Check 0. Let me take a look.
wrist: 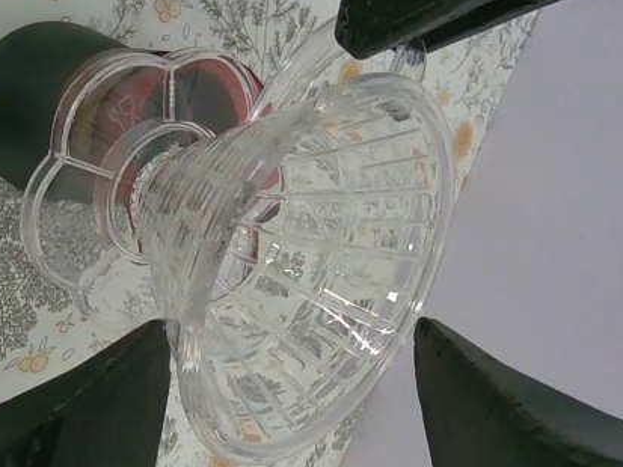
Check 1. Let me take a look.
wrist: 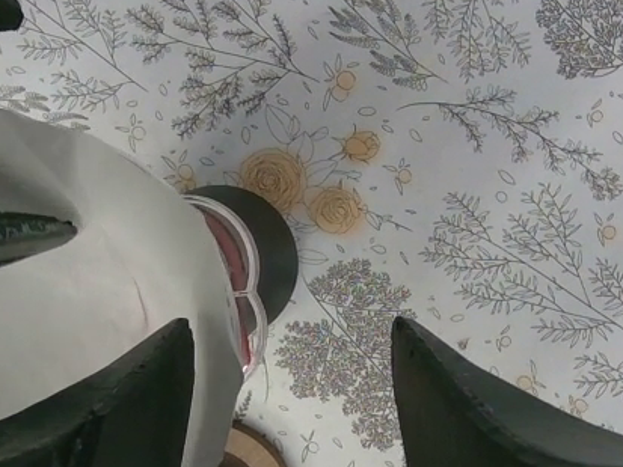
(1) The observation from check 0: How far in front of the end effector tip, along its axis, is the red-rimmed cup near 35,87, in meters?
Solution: 0.142 m from the fingertips.
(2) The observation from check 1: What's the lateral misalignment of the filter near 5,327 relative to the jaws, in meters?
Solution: Roughly 0.080 m left for the filter near 5,327.
